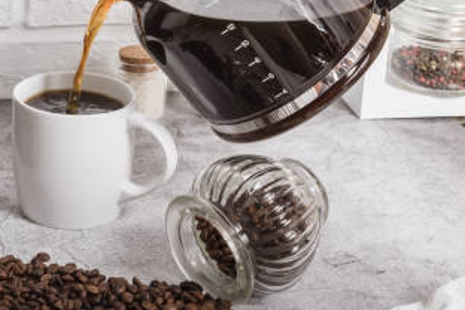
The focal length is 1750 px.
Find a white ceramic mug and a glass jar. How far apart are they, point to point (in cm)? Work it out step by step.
White ceramic mug: at (79, 154), depth ≈ 130.1 cm
Glass jar: at (248, 225), depth ≈ 123.4 cm
Gap across the image ≈ 12.5 cm
Depth gap = 130.1 − 123.4 = 6.7 cm
Straight-line distance = √(gap across the image² + depth gap²) = √(12.5² + 6.7²) = 14.2 cm
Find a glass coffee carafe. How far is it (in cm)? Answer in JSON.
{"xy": [264, 3], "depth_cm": 118.5}
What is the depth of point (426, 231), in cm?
133.7
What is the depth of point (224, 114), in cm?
122.7
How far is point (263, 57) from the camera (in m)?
1.19
